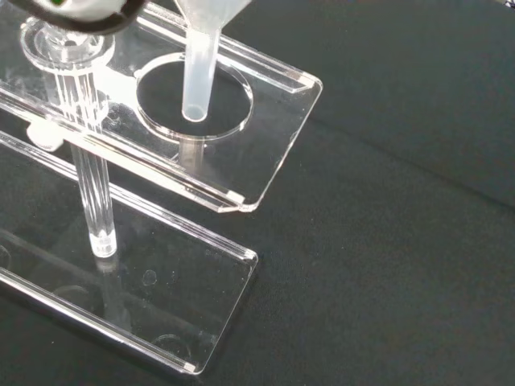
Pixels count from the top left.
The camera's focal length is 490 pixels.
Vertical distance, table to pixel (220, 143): 0.184 meters
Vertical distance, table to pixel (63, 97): 0.183 meters
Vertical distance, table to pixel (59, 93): 0.183 meters
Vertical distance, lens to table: 0.326 meters
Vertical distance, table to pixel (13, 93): 0.184 meters
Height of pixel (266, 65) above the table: 0.184 meters
